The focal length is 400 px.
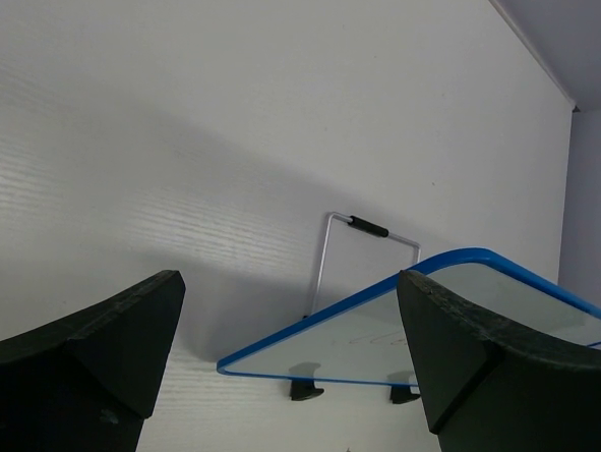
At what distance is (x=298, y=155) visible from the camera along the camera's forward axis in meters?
0.362

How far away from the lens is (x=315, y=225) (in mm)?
373

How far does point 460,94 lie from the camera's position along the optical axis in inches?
21.17

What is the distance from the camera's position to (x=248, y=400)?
1.066 feet

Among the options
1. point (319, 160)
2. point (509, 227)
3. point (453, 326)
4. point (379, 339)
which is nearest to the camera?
point (453, 326)

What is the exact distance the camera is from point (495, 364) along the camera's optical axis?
0.073 metres

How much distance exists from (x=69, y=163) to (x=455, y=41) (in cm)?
49.8

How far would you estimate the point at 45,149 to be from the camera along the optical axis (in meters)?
0.241

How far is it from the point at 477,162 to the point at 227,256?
415 millimetres

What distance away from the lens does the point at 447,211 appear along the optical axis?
51.4 cm

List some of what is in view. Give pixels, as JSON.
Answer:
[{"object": "bent wire stand", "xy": [369, 227]}]

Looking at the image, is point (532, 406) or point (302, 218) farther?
point (302, 218)

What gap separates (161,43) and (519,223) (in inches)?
23.66

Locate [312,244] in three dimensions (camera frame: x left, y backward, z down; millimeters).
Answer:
(-11, -371, 18)

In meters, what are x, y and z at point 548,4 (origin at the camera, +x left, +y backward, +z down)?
(-0.391, -0.623, -0.348)

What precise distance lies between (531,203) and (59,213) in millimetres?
701

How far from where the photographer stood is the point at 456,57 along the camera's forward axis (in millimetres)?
533

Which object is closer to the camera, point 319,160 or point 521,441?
point 521,441
